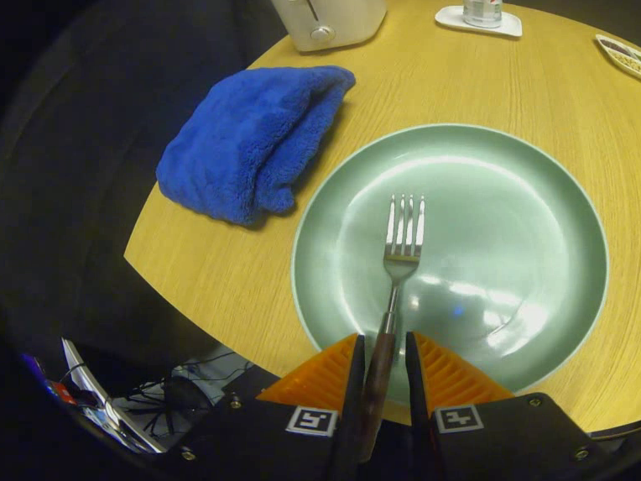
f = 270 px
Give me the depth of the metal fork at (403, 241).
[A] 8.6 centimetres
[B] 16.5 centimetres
[B] 16.5 centimetres
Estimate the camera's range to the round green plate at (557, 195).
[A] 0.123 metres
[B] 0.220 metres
[A] 0.123 metres
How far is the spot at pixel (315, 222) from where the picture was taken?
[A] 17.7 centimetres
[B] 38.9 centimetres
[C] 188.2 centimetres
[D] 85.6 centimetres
[A] 17.7 centimetres
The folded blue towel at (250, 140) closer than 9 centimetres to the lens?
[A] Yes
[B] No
[B] No
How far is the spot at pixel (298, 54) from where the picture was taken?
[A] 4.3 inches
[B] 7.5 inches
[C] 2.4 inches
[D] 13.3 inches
[D] 13.3 inches
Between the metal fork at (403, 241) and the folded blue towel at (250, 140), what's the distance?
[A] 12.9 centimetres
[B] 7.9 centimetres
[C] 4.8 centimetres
[A] 12.9 centimetres
